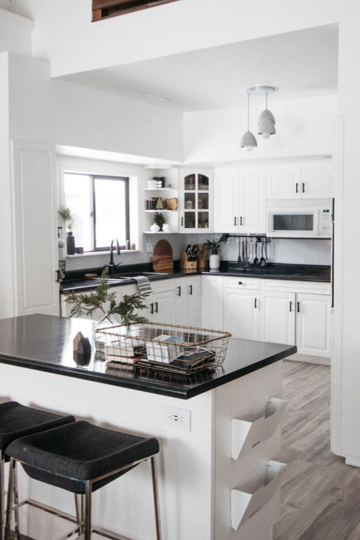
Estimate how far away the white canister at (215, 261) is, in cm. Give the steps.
Edges: (214, 254), (214, 270)
Physical size ≈ 19.8 cm
Apparent size = 270 - 254 = 16 px
Focal length ≈ 570 px
Depth = focal length × physical size / apparent size = 570 × 19.8 / 16 = 705.4 cm
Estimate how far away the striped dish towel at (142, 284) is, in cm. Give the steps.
Edges: (140, 275), (146, 293)
Physical size ≈ 18.9 cm
Apparent size = √((146 - 140)² + (293 - 275)²) = 19 px
Depth = focal length × physical size / apparent size = 570 × 18.9 / 19 = 567.0 cm
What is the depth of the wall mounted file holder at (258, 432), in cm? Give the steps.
Edges: (230, 442), (287, 404)
Physical size ≈ 28.5 cm
Apparent size = √((287 - 230)² + (442 - 404)²) = 69 px
Depth = focal length × physical size / apparent size = 570 × 28.5 / 69 = 235.4 cm
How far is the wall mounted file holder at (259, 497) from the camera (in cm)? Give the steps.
Edges: (230, 514), (286, 464)
Physical size ≈ 31.0 cm
Apparent size = √((286 - 230)² + (514 - 464)²) = 75 px
Depth = focal length × physical size / apparent size = 570 × 31.0 / 75 = 235.6 cm
